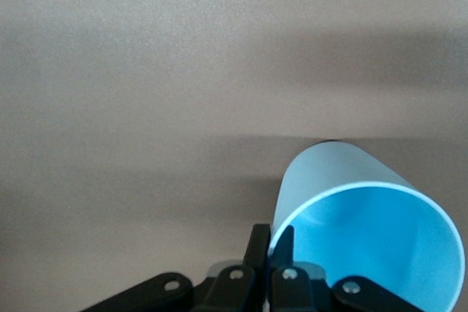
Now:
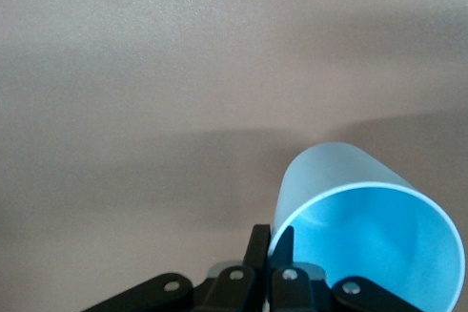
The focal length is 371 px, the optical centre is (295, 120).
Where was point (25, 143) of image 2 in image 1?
[87, 150]
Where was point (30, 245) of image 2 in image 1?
[73, 272]
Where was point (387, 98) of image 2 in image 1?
out of view
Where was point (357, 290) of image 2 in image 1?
on the gripper
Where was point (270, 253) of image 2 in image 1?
on the gripper
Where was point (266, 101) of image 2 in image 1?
[393, 131]
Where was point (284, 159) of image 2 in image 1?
hidden
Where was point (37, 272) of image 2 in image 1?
[77, 304]
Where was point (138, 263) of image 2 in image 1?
hidden
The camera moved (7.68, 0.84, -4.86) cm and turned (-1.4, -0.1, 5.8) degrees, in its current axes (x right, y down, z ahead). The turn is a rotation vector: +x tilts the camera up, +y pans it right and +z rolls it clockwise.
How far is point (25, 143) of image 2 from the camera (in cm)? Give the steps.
Match in image 1: (87, 150)
Lens distortion: small
Corrected for the turn = (87, 150) rotated by (1.4, 0.1, -5.8) degrees = (92, 162)
Parallax in x = 92 − 25 = 67 px
Pixels from centre = 92 − 295 = -203 px
Depth = (focal length × move right − pixels from centre × move ahead) / parallax = (371 × 7.68 − (-203) × (-4.86)) / 67 = (2849.28 − 986.58) / 67 = 1862.7 / 67 = 27.8 cm
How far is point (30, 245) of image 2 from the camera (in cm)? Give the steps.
Match in image 1: (73, 272)
Lens distortion: small
Corrected for the turn = (73, 272) rotated by (1.4, 0.1, -5.8) degrees = (92, 283)
Parallax in x = 92 − 30 = 62 px
Pixels from centre = 92 − 295 = -203 px
Depth = (focal length × move right − pixels from centre × move ahead) / parallax = (371 × 7.68 − (-203) × (-4.86)) / 62 = (2849.28 − 986.58) / 62 = 1862.7 / 62 = 30.0 cm
